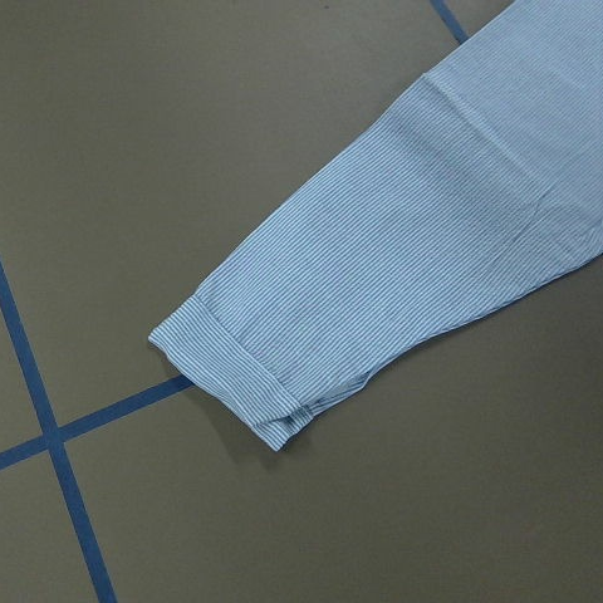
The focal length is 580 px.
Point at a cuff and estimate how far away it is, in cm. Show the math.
Location: (192, 338)
Endpoints: (170, 316), (290, 436)
Span in the image = √((290 − 170)² + (436 − 316)²) = 170 px
Actual span ≈ 11.1 cm
Depth = focal length × actual span / span in the image = 580 × 11.1 / 170 = 37.9 cm
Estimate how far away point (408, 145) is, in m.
0.435
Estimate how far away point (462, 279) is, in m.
0.401
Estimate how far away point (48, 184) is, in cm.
42.8
